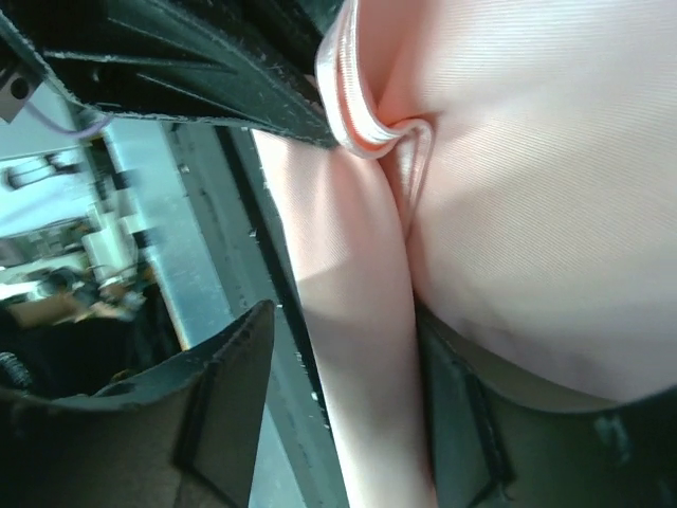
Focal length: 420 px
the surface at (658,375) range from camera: 3.5 in
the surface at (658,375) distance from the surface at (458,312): 2.2 in
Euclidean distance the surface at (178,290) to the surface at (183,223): 8.1 in
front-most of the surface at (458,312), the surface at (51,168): the surface at (458,312)
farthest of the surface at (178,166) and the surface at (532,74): the surface at (178,166)
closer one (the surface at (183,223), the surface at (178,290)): the surface at (183,223)
